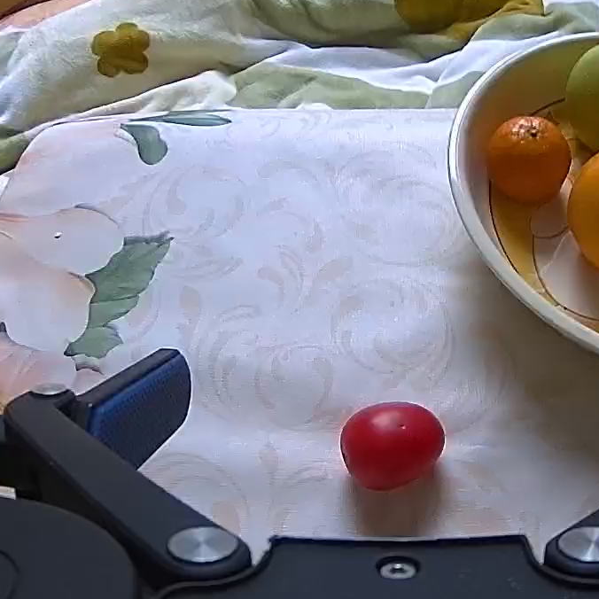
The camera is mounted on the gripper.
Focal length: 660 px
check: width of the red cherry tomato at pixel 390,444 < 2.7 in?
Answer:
Yep
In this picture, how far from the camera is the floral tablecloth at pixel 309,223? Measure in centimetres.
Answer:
Looks like 28.7 cm.
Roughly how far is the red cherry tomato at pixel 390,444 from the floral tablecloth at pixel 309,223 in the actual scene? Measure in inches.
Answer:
I get 4.6 in.
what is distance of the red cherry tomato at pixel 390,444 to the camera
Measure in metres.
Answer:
It's 0.201 m away.
